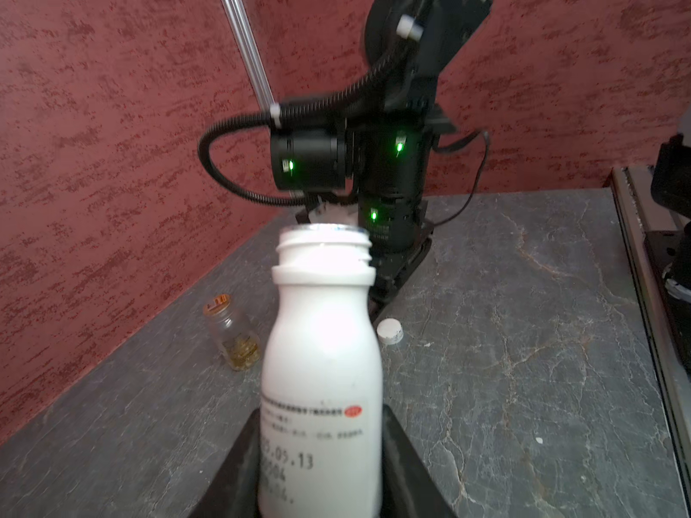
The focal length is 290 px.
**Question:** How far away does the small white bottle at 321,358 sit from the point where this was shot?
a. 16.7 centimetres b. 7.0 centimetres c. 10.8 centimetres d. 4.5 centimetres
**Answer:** b

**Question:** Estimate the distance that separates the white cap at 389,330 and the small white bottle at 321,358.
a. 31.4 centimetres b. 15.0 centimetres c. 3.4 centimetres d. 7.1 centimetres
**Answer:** a

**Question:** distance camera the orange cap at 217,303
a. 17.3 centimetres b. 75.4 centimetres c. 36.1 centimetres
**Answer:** c

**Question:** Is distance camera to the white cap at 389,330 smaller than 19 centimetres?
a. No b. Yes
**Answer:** a

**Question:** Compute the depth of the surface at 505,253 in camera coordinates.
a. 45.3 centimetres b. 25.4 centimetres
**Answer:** a

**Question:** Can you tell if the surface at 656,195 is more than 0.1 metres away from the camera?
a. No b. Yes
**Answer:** b

